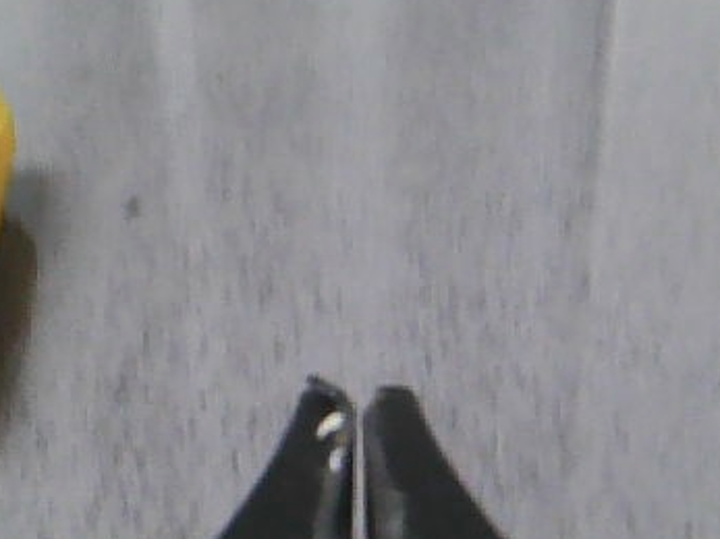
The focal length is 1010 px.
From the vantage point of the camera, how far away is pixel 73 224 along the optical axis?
1.095 feet

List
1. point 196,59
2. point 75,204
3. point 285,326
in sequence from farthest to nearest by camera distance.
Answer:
1. point 196,59
2. point 75,204
3. point 285,326

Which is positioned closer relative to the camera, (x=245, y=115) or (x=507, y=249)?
(x=507, y=249)

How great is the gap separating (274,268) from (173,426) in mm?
74

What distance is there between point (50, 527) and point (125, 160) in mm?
183

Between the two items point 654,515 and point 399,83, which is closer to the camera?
point 654,515

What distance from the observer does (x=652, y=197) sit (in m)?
0.35

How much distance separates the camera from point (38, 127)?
15.92 inches

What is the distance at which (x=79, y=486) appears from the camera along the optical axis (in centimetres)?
23.2

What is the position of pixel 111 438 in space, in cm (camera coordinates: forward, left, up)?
(24.5, 5.9, -4.0)

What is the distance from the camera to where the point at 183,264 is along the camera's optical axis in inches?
12.30

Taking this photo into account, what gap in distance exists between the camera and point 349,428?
0.338 feet

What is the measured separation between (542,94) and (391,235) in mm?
140

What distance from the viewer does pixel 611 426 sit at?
0.25m

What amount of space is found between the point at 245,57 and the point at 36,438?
0.27 meters

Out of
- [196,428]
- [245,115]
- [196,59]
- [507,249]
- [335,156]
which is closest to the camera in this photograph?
[196,428]

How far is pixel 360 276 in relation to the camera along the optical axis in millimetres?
304

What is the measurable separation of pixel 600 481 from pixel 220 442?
8.7 centimetres

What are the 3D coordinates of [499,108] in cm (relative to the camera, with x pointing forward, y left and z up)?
(41.7, -5.8, 6.7)

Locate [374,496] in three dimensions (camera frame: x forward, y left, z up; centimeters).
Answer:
(9.0, -0.1, -1.9)

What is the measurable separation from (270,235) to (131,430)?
0.10 meters

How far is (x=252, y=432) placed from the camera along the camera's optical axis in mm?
246

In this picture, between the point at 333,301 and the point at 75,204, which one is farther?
the point at 75,204
